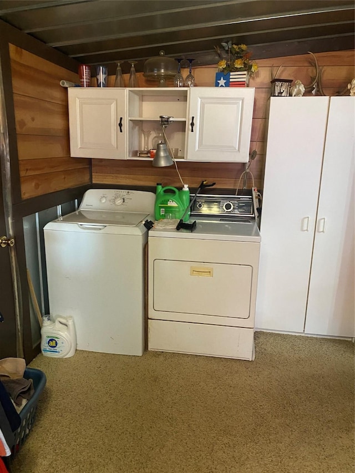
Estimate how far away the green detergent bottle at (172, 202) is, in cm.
271.7
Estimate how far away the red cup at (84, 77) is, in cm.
270.9
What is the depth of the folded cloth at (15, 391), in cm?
178.2
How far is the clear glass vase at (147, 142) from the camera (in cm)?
297.9
